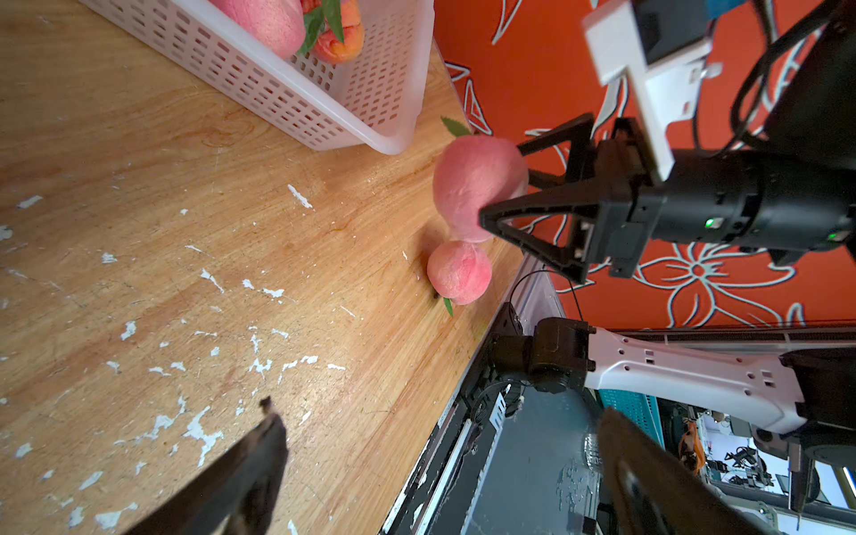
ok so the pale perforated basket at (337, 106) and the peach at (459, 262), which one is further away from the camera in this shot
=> peach
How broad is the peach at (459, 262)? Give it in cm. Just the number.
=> 8
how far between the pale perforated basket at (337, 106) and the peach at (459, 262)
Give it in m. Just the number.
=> 0.21
